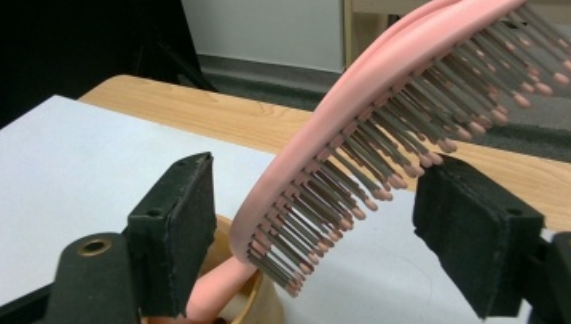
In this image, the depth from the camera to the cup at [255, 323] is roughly 0.161 m.
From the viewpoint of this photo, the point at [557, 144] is 1.152 m away.
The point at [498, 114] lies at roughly 0.073 m from the camera.
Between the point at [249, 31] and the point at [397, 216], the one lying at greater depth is the point at [249, 31].
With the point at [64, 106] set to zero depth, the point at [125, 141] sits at -0.071 m.
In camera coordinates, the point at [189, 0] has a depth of 1.498 m.
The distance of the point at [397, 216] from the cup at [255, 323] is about 0.145 m.
